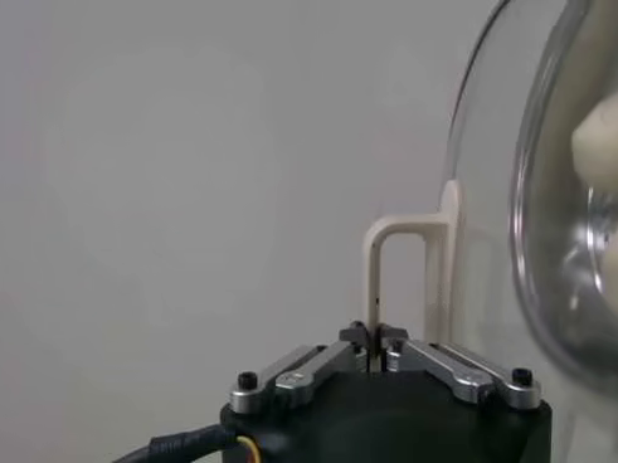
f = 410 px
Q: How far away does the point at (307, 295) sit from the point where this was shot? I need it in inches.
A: 22.4 in
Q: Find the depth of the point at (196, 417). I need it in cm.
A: 60.0 cm
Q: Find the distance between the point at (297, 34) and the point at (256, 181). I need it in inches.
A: 7.4 in
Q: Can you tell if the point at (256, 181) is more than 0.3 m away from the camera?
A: yes
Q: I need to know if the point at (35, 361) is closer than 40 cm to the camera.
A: no
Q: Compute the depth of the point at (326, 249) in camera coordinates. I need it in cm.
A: 55.6 cm
